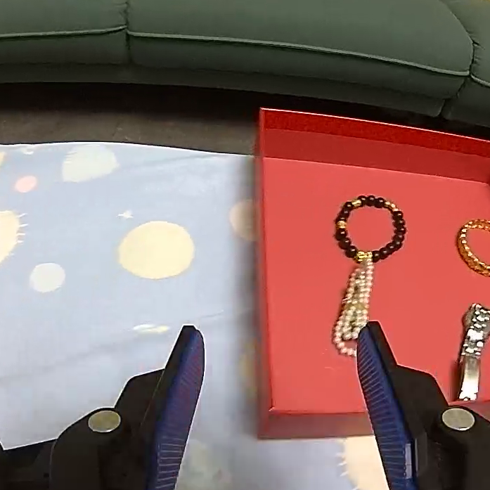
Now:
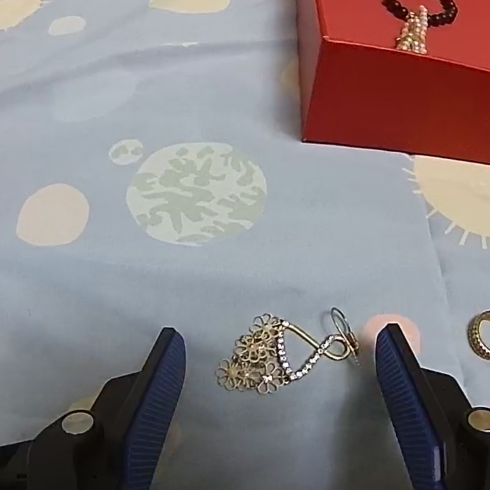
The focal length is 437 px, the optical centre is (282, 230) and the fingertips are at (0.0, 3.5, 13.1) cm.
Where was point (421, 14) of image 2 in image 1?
[367, 266]
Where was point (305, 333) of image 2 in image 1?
out of view
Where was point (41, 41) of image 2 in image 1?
[26, 298]
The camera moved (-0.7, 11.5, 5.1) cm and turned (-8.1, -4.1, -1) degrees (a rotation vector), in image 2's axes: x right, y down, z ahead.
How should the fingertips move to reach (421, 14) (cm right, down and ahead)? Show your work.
Same point in image 1: (367, 266)
Lens distortion: too large to triangulate
Estimated depth ≈ 22.2 cm
Right of the camera ≈ 8.1 cm
Down from the camera ≈ -12.5 cm
Offset = (right, down, depth) − fingertips = (8.1, -12.5, 22.2) − (0.0, 3.5, 13.1) = (8.1, -16.0, 9.1) cm
Would closing now pinch that exact spot? no
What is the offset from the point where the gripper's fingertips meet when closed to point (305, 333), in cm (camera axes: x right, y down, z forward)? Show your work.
Same point in image 1: out of view, so can't triangulate
Estimated depth ≈ 13.1 cm
Right of the camera = (x − centre x) × depth ÷ focal length = (305 − 282) × 13.1 ÷ 437 = 0.7 cm
Down from the camera = (y − centre y) × depth ÷ focal length = (333 − 230) × 13.1 ÷ 437 = 3.1 cm
Offset = (right, down, depth) − fingertips = (0.7, 3.1, 13.1) − (0.0, 3.5, 13.1) = (0.7, -0.4, 0.0) cm
Would closing now pinch that exact spot? yes
